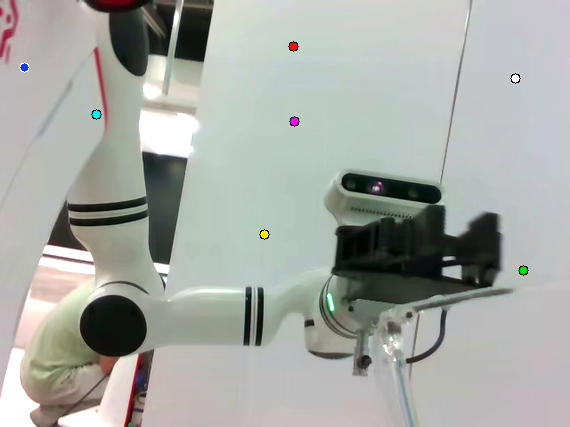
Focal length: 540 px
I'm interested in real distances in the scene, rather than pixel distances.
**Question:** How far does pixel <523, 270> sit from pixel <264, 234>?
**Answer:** about 363 mm

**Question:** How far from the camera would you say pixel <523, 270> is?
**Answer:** about 751 mm

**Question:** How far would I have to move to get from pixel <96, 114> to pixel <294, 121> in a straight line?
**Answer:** about 423 mm

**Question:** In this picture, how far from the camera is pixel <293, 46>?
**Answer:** about 787 mm

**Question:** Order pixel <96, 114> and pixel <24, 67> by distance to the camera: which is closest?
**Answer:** pixel <24, 67>

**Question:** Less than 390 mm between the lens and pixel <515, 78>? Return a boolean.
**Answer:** false

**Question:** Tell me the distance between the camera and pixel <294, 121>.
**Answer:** about 780 mm

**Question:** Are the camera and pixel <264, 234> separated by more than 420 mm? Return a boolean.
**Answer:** true

